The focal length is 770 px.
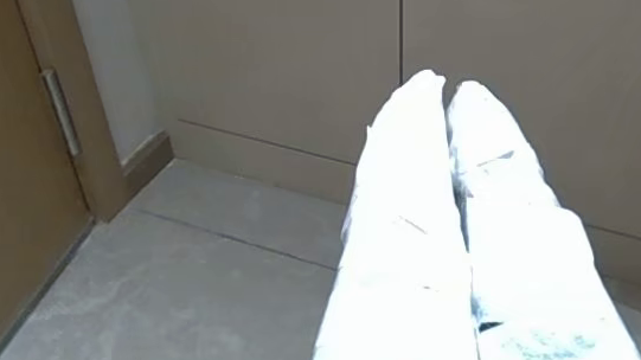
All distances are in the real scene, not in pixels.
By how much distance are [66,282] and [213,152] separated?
1.164ft

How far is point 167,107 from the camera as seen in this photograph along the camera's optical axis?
148.5cm

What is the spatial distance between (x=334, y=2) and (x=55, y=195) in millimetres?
566

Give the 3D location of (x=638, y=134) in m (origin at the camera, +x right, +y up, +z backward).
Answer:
(0.460, 0.066, -1.088)

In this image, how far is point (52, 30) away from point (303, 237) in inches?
21.22

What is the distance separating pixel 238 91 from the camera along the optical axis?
1376mm

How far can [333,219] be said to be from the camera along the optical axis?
1.427 m

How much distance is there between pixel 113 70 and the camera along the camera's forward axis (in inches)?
53.67

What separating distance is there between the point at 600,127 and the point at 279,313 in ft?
1.911

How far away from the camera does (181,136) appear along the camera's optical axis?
1521 mm

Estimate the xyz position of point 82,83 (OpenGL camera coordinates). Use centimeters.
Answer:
(-38.8, 15.9, -129.9)

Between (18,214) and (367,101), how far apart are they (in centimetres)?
57.3

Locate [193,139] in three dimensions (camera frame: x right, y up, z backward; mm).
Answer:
(-240, 79, -1513)

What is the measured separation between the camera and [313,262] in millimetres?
1353

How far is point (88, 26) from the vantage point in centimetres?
128.1

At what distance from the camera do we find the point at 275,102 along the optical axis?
1356mm

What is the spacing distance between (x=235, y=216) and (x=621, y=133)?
2.311ft

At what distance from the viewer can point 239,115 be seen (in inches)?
55.79
